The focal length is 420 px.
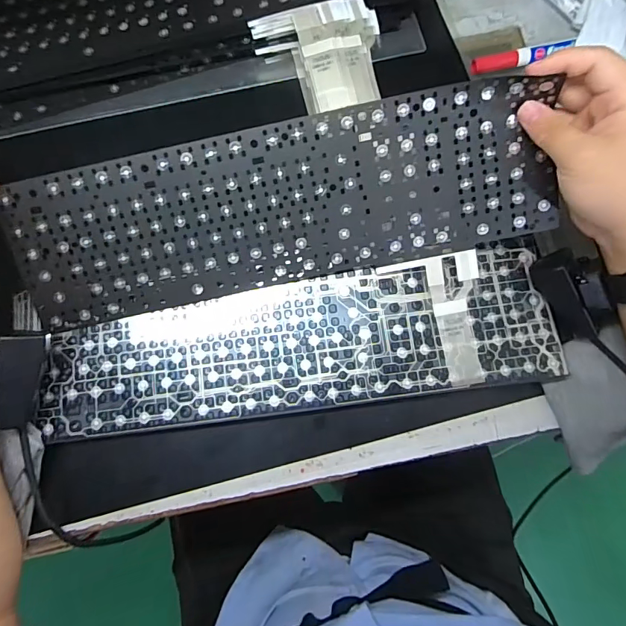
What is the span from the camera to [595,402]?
1.160 ft

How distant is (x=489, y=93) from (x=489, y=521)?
541mm

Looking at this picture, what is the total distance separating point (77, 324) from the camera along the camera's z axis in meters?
0.347

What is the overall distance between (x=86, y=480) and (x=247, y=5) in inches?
17.49

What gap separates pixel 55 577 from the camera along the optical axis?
2.037ft

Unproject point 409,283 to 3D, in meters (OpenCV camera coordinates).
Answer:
(0.082, -0.026, 0.357)

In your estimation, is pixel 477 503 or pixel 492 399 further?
pixel 477 503

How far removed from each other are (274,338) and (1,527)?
0.785ft

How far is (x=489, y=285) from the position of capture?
1.174 ft

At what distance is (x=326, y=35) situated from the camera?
36.3 cm

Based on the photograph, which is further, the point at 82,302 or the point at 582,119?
the point at 82,302

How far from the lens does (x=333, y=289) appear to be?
13.95 inches

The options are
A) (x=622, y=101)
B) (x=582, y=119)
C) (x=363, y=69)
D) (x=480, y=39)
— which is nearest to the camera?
(x=622, y=101)

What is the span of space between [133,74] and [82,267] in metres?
0.204

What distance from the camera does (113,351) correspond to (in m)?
0.345

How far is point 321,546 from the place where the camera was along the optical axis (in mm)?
507

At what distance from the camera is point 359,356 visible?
0.347m

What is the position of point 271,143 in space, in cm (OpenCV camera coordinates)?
(-3.1, -12.8, 30.6)

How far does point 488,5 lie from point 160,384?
0.494 m

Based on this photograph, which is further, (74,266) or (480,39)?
(480,39)

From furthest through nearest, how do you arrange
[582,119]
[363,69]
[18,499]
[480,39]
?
1. [480,39]
2. [363,69]
3. [18,499]
4. [582,119]

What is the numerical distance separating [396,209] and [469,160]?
6.6cm

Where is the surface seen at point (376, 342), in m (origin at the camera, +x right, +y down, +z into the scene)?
(0.053, 0.024, 0.349)
